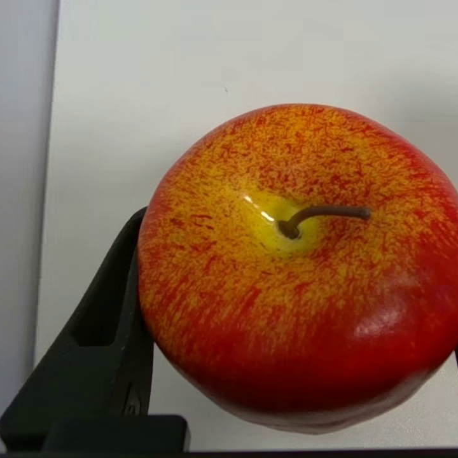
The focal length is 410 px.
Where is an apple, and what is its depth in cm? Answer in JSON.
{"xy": [353, 294], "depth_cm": 6.9}
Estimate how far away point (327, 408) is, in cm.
6.8
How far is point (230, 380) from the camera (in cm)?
6.9
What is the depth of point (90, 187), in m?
0.182
